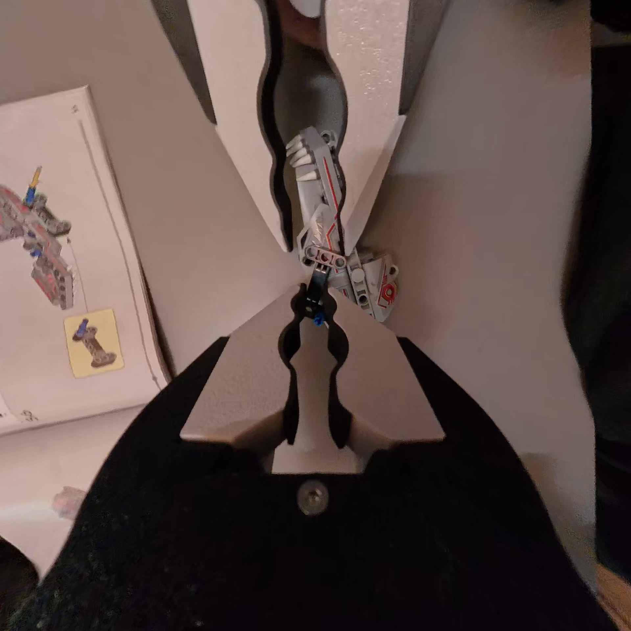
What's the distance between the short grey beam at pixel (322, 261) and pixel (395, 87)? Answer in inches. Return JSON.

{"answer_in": 3.0}

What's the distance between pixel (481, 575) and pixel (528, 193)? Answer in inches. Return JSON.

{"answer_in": 8.1}

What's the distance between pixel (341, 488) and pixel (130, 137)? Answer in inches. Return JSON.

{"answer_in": 8.3}

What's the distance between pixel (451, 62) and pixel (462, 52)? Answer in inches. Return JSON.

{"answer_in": 0.3}

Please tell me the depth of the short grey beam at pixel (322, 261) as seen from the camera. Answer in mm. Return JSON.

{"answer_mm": 143}

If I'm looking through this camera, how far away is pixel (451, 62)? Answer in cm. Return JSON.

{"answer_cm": 15.7}

